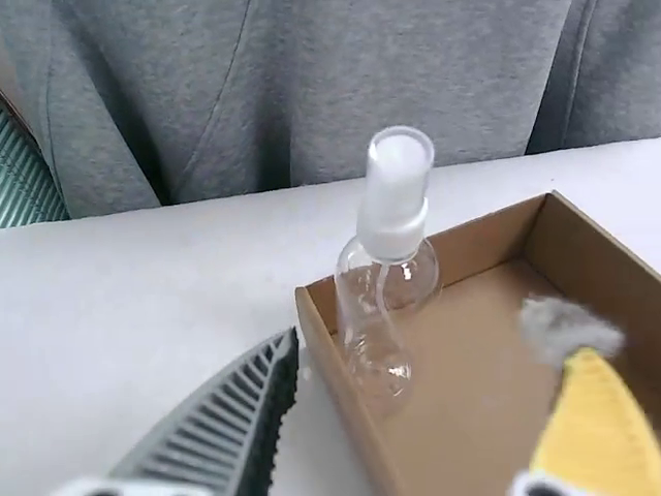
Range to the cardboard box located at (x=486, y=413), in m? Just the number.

0.227

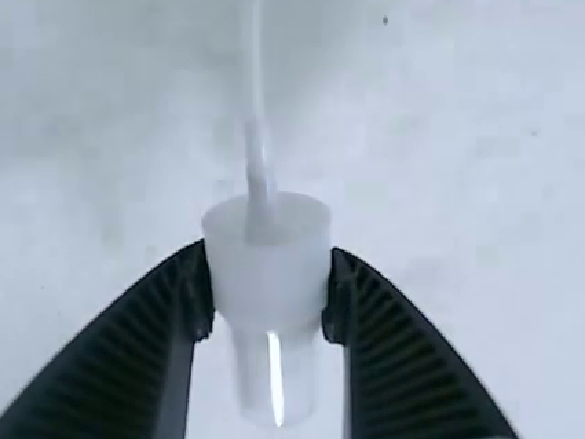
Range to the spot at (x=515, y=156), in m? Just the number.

0.191

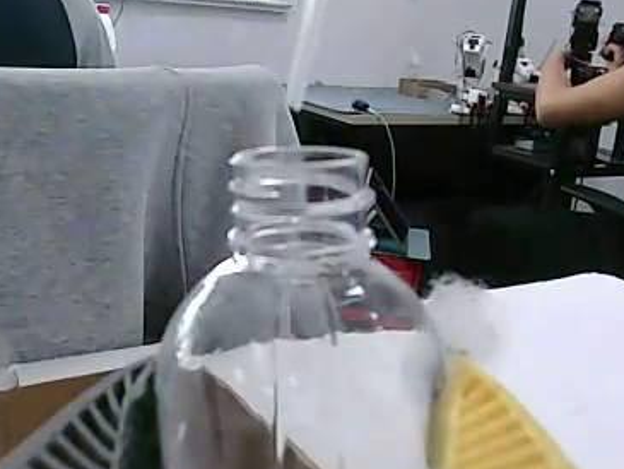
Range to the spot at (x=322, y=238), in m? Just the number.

0.110

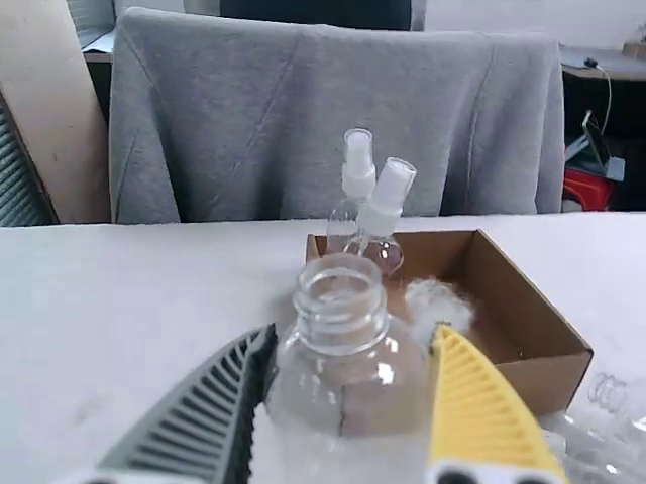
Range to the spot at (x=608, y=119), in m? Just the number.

1.716

